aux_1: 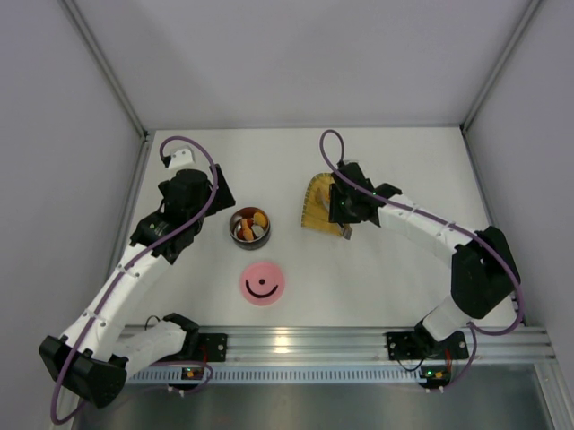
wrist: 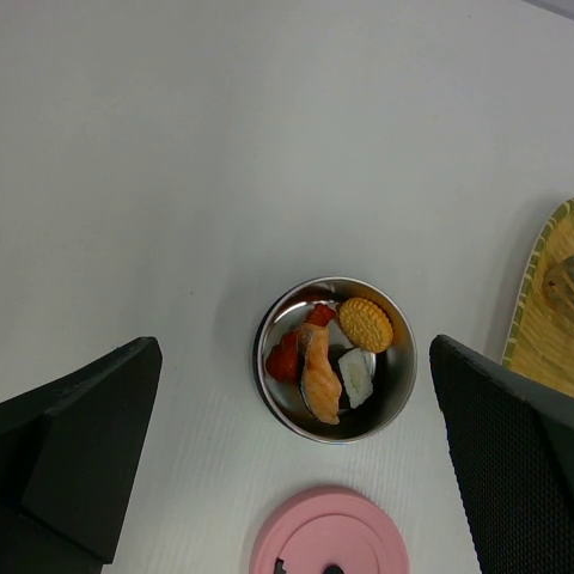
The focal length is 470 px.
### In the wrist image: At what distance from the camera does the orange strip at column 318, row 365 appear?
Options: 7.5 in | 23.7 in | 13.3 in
13.3 in

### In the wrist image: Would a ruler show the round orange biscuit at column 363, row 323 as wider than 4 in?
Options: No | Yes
No

